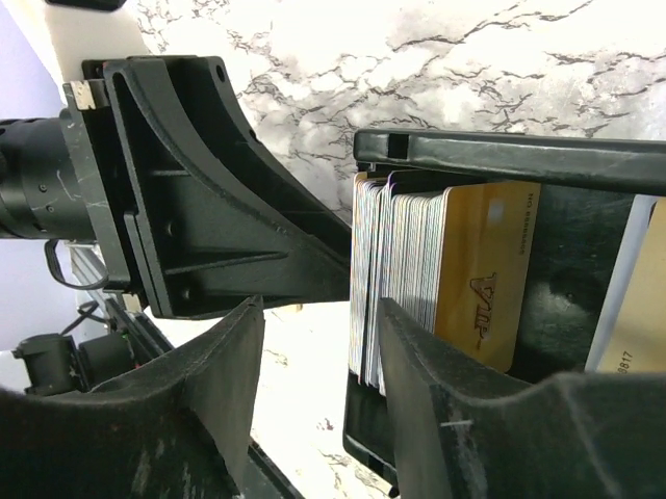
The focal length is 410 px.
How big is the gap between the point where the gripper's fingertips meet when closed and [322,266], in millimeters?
26

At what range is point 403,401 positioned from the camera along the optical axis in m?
0.093

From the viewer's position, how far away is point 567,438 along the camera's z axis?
33mm

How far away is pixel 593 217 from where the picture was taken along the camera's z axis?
0.149m

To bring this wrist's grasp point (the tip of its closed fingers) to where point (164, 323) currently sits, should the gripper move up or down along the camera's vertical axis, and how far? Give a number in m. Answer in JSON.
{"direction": "down", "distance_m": 0.066}

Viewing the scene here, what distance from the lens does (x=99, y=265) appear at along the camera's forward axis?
63.5 cm

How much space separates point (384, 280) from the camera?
0.152 m

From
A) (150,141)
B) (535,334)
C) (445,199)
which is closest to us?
(445,199)

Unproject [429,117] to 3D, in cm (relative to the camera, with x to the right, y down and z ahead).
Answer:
(4.4, -6.3, 19.2)

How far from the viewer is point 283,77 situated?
0.840ft

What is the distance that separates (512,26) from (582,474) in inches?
6.82

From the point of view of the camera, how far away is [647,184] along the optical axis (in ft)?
0.252

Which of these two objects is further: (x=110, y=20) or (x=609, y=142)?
(x=110, y=20)

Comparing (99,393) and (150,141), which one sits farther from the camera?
(150,141)

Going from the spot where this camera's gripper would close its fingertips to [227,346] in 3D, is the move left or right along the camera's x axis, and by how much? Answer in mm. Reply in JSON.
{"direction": "left", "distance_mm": 21}

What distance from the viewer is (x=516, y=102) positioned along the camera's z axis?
0.163 m

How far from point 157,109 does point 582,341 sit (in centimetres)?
17.7

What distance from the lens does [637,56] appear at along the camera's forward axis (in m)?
0.134

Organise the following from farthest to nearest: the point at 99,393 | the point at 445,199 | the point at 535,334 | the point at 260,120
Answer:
the point at 260,120
the point at 535,334
the point at 445,199
the point at 99,393

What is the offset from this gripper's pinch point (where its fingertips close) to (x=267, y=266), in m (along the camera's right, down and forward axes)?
(-0.023, -0.013, 0.023)

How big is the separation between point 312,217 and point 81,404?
160 mm

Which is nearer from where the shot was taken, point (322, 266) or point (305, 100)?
point (322, 266)

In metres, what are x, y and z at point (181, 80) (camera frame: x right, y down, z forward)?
(-0.069, -0.077, 0.182)

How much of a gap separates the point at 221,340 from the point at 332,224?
4.29 inches

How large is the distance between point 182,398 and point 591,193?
15.0 centimetres

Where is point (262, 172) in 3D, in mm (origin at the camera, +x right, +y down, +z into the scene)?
(-35, -38, 194)

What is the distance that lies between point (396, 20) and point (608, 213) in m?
0.128
